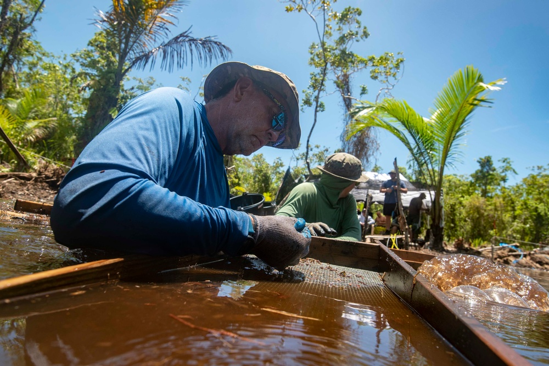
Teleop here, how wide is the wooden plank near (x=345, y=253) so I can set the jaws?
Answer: Just about 86 millimetres.
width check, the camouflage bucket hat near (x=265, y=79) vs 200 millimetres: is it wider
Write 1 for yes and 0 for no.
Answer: 1
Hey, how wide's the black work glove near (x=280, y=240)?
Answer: It measures about 129 millimetres.
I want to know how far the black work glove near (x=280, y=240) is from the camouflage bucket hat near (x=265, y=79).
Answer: It comes to 546 millimetres.
